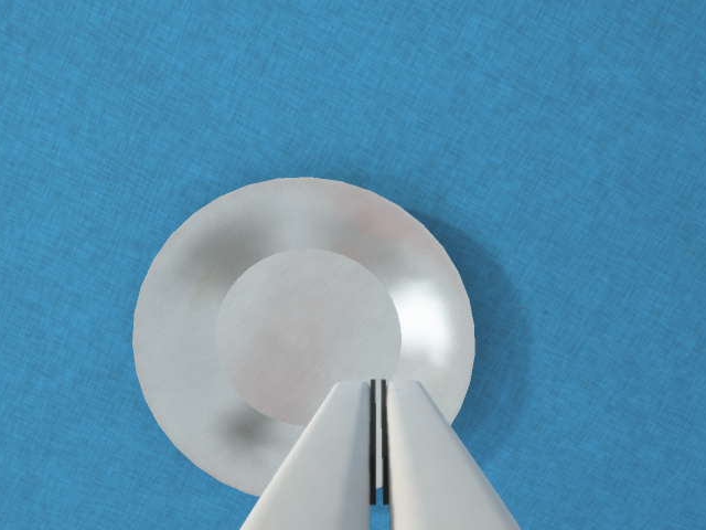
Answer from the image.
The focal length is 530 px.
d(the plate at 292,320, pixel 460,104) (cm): 19.2
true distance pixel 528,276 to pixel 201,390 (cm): 25.1
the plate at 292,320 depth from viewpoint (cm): 38.4
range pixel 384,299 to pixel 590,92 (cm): 20.2
